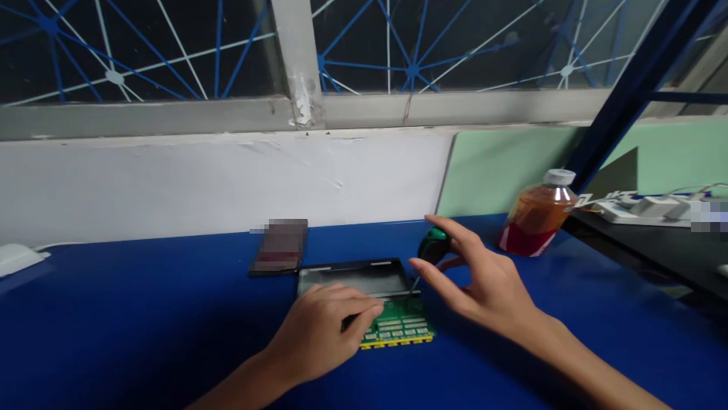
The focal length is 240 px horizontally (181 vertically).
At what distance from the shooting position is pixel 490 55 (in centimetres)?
42.6

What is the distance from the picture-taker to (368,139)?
39.1 cm

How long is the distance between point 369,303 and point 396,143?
31.5cm

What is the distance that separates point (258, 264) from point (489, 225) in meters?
0.453

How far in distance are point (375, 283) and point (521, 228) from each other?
246 mm

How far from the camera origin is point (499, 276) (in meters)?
0.193

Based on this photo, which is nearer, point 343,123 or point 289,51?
point 289,51

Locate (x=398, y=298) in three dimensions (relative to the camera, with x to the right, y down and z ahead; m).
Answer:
(0.043, 0.158, 0.311)

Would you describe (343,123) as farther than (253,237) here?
Yes

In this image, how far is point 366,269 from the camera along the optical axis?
0.378 meters

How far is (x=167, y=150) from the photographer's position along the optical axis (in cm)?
36.7

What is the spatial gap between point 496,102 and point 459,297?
1.617 ft

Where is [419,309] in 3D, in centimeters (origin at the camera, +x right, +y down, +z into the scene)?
(6.6, 16.6, 29.4)

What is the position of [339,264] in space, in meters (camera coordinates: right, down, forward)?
(-0.037, 0.117, 0.358)

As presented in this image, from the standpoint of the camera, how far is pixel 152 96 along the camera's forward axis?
36.9 centimetres

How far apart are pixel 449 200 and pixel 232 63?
19.35 inches

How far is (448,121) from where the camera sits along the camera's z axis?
18.91 inches

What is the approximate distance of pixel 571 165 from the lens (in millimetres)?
448

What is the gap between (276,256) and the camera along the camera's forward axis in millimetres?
375

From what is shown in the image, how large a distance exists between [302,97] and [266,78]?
7.2 centimetres
